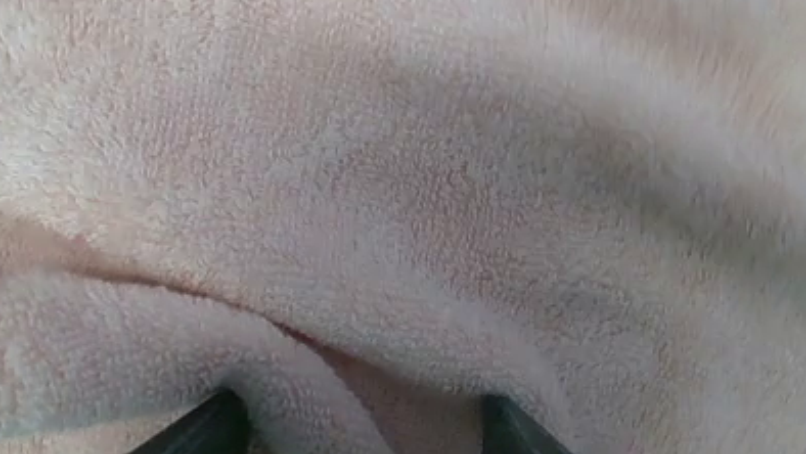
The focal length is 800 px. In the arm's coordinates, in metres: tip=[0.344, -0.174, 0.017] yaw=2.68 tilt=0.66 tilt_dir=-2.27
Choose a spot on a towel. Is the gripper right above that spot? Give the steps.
Towel: at (637, 129)
Where the gripper would land: (358, 407)
Gap right in the picture ~ 0.049 m
Gap up in the picture ~ 0.052 m
Picture right, in the arm's axes = (cos(yaw), sin(yaw)) = (cos(2.68), sin(2.68)) = (-0.895, 0.445)
Picture up, in the arm's axes = (-sin(yaw), cos(yaw)) = (-0.445, -0.895)
Move = gap right * picture right + gap up * picture up = 0.049 * (-0.895, 0.445) + 0.052 * (-0.445, -0.895) = (-0.067, -0.025) m
Goal = tip + move = (0.344, -0.174) + (-0.067, -0.025) = (0.277, -0.199) m
Distance to move = sqrt((-0.067)**2 + (-0.025)**2) = 0.072 m
Lined up (within 0.02 m)? 0.072 >= 0.02, so no
